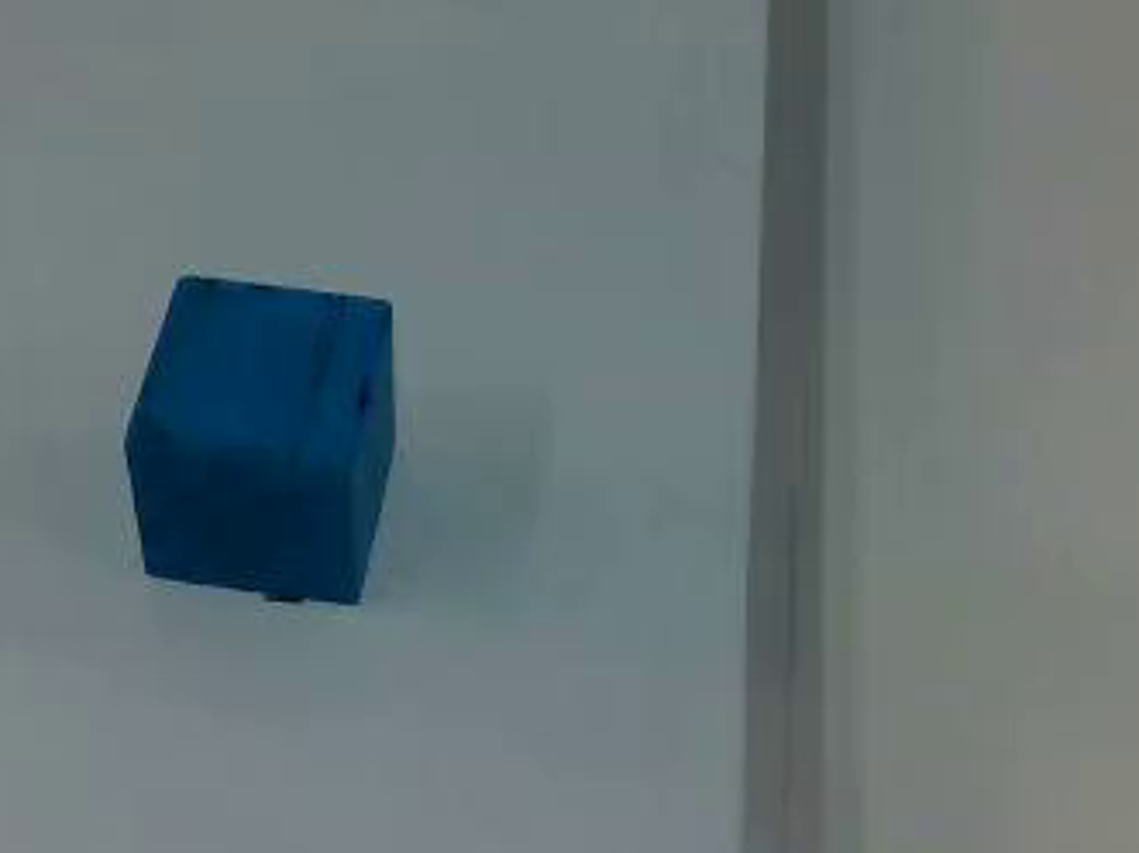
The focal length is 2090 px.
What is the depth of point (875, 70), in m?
0.594
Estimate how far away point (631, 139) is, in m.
0.568
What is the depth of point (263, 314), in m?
0.454
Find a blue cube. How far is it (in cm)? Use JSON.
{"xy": [263, 428], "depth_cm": 43.3}
